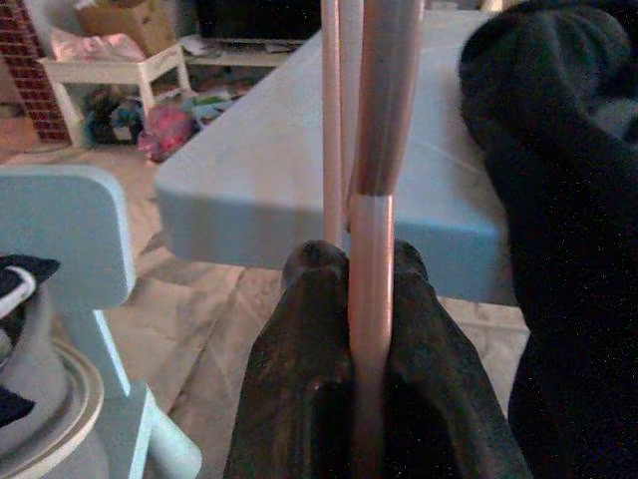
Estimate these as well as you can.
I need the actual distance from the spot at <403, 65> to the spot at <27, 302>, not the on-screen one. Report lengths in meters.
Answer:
0.427 m
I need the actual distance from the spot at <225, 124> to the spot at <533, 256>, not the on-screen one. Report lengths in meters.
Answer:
0.200 m
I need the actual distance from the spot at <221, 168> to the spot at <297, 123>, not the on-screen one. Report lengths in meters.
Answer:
0.075 m
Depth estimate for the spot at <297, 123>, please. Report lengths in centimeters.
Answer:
26.9 cm
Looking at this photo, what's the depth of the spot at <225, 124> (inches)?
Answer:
10.5 in
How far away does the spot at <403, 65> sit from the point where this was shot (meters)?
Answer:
0.054 m
